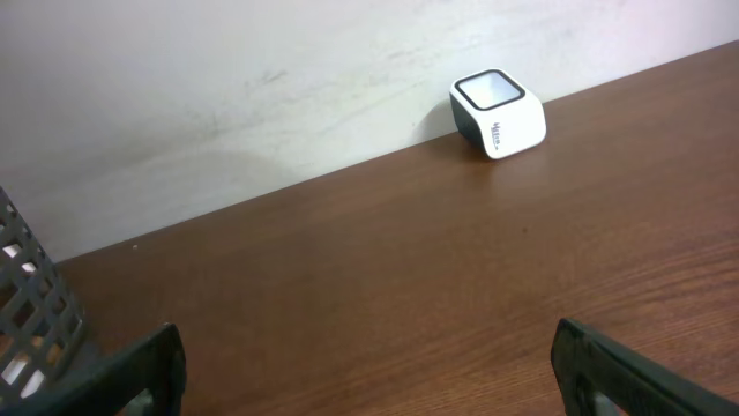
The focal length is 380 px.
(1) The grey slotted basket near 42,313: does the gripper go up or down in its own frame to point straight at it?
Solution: down
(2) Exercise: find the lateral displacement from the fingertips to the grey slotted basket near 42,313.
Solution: 29.7 cm to the left
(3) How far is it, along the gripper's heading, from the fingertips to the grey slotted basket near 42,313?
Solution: 18.8 cm
